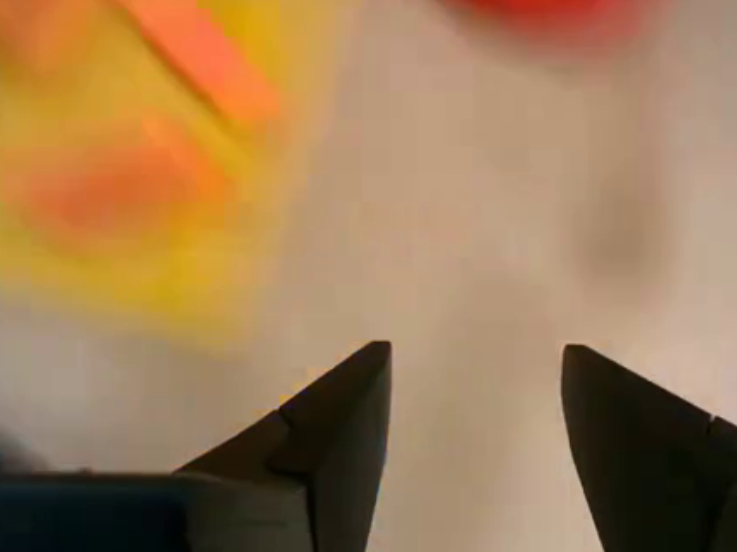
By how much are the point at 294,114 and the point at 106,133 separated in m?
0.070

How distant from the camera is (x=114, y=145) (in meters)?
0.213

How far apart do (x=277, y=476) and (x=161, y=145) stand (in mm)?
186

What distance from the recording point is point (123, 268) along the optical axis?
0.665 ft

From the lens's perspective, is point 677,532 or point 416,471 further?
point 416,471

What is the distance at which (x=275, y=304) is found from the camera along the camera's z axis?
0.698 ft

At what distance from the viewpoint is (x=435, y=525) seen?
20.4 cm

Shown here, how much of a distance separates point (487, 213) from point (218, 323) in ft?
0.398

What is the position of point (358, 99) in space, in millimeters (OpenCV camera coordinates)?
(-4, -77, 244)

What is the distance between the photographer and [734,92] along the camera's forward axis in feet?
0.996

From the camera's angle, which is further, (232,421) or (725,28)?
(725,28)

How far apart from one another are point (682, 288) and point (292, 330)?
187 millimetres

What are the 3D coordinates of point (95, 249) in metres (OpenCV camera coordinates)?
(-0.093, -0.009, 0.202)

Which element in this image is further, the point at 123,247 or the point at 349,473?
the point at 123,247

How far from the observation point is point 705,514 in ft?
0.188

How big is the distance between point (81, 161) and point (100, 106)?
0.076ft

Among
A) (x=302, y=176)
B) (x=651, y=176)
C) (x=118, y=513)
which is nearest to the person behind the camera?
(x=118, y=513)

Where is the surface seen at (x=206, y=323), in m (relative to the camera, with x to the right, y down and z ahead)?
(-0.057, 0.017, 0.205)

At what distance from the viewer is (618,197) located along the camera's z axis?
26.3 centimetres

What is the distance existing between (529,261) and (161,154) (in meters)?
0.155

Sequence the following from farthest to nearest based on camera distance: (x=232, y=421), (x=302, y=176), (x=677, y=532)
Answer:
(x=302, y=176) > (x=232, y=421) > (x=677, y=532)

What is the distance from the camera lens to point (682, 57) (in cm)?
30.1

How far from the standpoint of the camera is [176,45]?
0.752 ft
